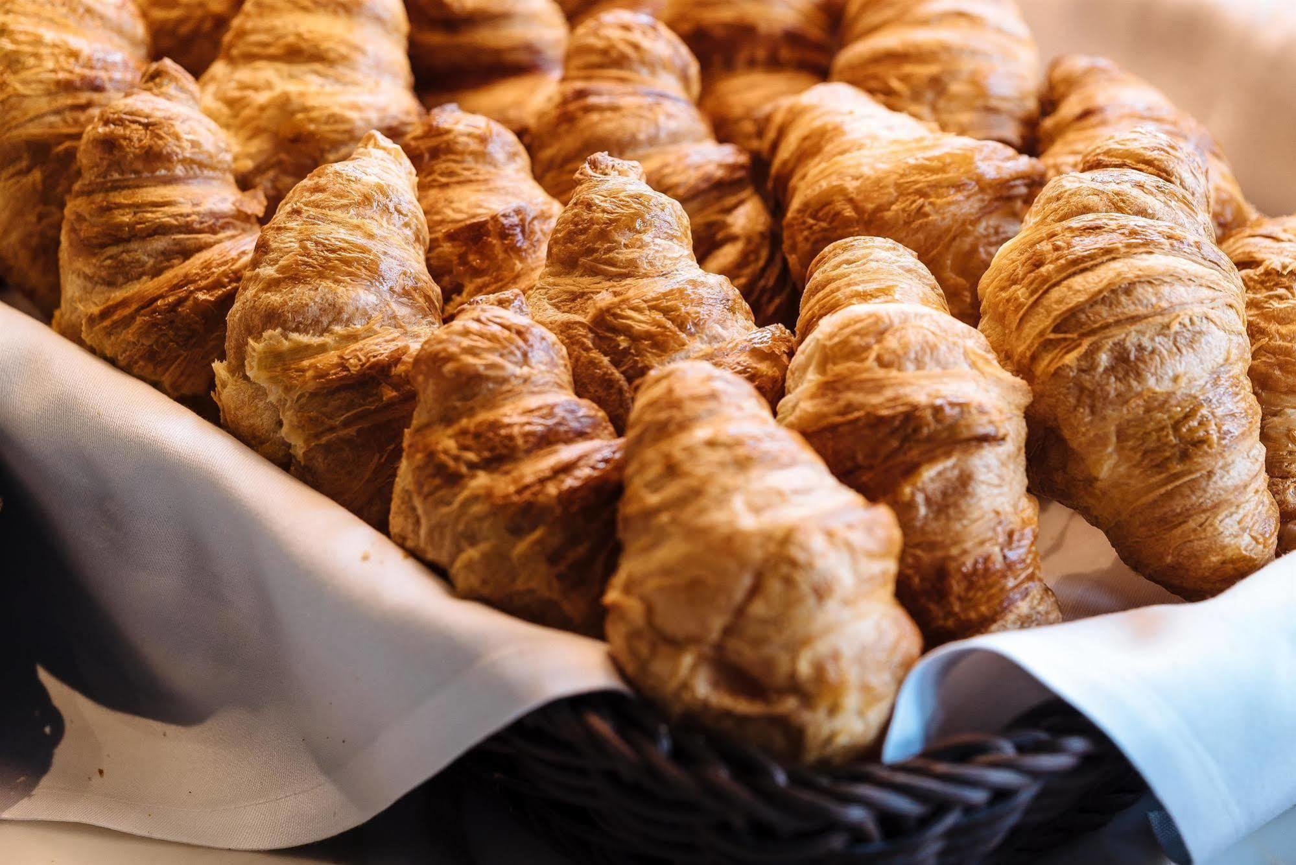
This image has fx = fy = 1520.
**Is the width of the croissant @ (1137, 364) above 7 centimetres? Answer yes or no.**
no

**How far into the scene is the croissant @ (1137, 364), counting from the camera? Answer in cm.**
approx. 35.5 centimetres

